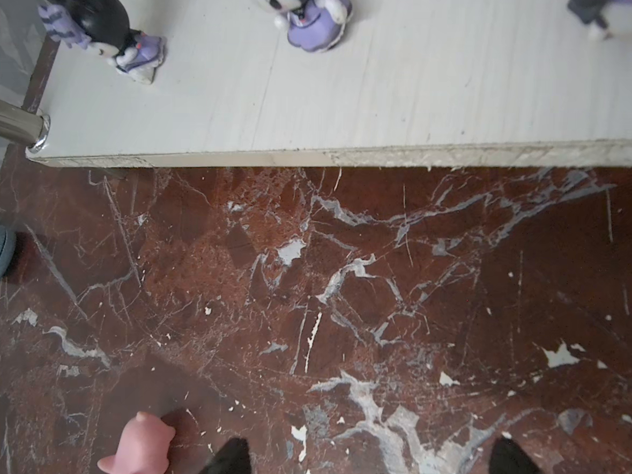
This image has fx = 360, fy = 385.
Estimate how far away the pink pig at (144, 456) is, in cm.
22.3
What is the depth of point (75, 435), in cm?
29.8
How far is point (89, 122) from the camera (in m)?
0.26
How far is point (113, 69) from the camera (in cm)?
25.7
